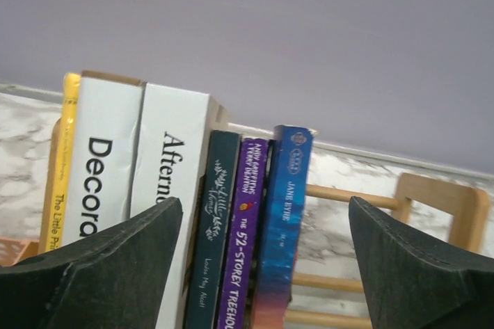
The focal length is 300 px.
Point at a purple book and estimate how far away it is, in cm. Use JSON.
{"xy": [255, 146], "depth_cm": 23.4}
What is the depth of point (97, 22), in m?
0.47
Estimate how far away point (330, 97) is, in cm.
54.9
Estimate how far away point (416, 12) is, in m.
0.43
